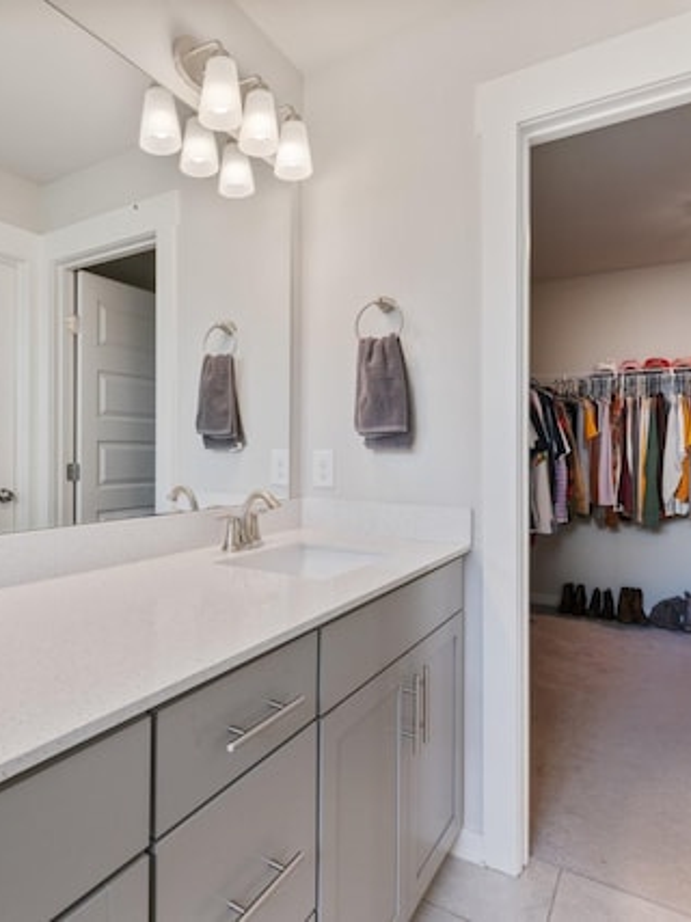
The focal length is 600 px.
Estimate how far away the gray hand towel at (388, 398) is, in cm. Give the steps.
Edges: (384, 335), (383, 448)
True size ≈ 33.1 cm
Apparent size = sqrt((384 - 383)^2 + (448 - 335)^2) = 113 px
Distance = focal length * true size / apparent size = 600 * 33.1 / 113 = 175.8 cm
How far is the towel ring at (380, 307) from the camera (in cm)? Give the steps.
Edges: (354, 317), (404, 317)
True size ≈ 14.9 cm
Apparent size = 404 - 354 = 50 px
Distance = focal length * true size / apparent size = 600 * 14.9 / 50 = 178.8 cm
